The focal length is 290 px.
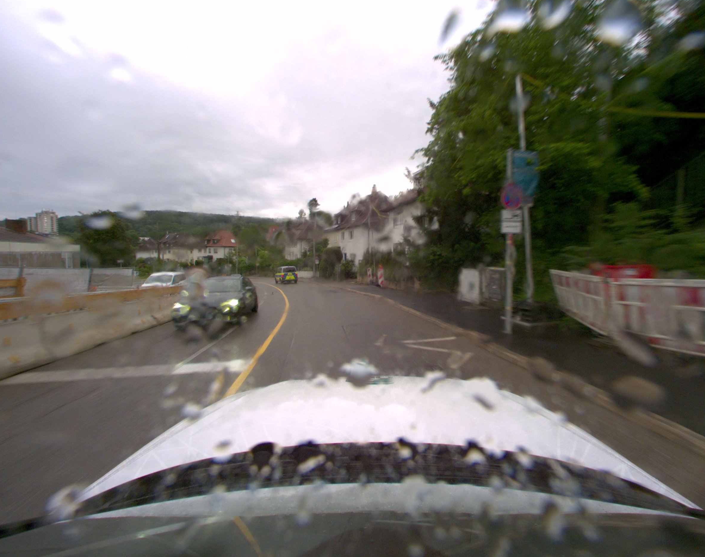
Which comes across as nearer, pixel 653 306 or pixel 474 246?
pixel 653 306

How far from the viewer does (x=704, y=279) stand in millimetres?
4002

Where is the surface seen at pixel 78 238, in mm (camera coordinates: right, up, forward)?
(-53556, 7910, 59116)

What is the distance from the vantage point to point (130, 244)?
2442 inches

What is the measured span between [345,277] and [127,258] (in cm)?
5567

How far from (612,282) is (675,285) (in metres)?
0.76

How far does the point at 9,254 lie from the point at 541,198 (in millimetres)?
37017

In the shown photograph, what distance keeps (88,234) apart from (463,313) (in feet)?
236

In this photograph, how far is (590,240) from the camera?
7549 mm

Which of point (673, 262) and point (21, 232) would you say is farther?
point (21, 232)

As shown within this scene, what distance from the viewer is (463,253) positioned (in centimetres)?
1346

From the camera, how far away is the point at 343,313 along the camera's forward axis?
11.1m

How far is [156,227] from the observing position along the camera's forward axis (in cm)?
4884

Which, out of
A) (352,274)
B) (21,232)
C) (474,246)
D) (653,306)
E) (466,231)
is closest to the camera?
(653,306)

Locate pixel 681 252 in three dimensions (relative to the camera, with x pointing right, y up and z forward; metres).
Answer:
(5.43, 0.42, 4.49)

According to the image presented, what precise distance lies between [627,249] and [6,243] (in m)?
40.7

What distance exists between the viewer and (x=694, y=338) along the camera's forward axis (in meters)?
3.91

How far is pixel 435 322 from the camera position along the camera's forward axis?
7826mm

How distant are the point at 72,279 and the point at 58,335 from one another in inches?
456

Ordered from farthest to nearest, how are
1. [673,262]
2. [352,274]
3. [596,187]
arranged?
[352,274] > [596,187] > [673,262]

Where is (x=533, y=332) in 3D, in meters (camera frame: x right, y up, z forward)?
(3.94, -1.14, 6.12)

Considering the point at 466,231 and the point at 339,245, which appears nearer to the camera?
the point at 466,231

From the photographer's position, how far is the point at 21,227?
34096mm
